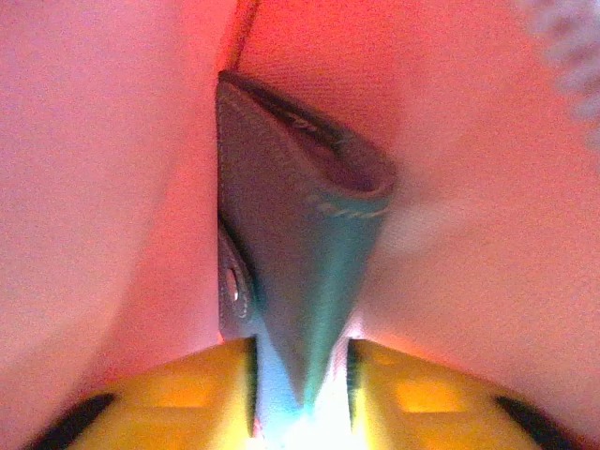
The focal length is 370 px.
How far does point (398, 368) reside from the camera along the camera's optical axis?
74 mm

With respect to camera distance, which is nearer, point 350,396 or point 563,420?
point 563,420

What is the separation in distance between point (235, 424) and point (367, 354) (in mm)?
31

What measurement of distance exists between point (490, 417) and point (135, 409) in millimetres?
58

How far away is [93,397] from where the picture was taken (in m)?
0.063

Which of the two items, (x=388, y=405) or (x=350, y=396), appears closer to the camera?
(x=388, y=405)

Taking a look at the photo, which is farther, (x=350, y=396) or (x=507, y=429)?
(x=350, y=396)

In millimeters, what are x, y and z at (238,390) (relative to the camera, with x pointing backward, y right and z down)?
(-78, -13, 35)

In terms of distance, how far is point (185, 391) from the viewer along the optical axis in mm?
67

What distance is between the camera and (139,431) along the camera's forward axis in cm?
5.7

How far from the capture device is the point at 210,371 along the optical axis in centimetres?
7.3

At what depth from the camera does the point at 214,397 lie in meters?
0.064

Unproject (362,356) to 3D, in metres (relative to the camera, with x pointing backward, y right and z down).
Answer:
(-0.081, 0.014, 0.029)

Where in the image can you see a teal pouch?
(300, 244)

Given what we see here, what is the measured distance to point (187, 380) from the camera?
0.070 m

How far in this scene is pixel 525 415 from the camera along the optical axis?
0.058 metres

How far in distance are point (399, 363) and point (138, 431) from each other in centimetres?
5.0

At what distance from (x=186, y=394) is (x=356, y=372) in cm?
3.8
